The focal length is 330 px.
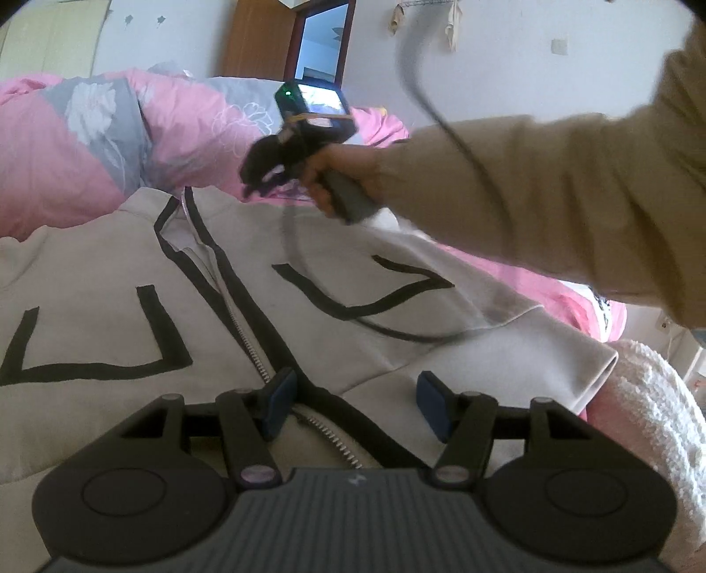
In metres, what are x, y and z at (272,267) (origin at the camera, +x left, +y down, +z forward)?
(0.077, -0.033, 0.304)

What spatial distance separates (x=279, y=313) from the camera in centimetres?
22.9

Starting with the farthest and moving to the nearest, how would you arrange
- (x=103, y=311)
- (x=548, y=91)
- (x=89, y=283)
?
(x=548, y=91)
(x=89, y=283)
(x=103, y=311)

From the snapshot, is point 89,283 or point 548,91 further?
point 548,91

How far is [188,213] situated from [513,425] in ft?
1.532

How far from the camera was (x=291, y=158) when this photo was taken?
333mm

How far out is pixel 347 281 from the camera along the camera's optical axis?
0.284 metres

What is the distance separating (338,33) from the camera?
1.893 m

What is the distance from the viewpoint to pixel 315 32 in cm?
204.7

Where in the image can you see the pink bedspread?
(577,304)

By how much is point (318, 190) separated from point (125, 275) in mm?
212

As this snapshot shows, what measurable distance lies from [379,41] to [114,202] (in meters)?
1.940

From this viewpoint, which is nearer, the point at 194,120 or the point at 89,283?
the point at 89,283

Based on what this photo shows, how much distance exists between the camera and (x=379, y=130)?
77.5cm

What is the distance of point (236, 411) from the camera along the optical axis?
90mm

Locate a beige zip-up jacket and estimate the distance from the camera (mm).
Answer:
[133,309], 203 mm

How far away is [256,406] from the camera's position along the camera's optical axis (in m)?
0.105

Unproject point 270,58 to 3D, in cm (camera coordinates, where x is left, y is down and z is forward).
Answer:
(66.5, -192.0, 202.1)

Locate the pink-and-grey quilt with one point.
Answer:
(88, 145)

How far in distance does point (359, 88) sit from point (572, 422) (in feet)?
7.278

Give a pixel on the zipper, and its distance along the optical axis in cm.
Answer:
(245,340), 19.1 cm
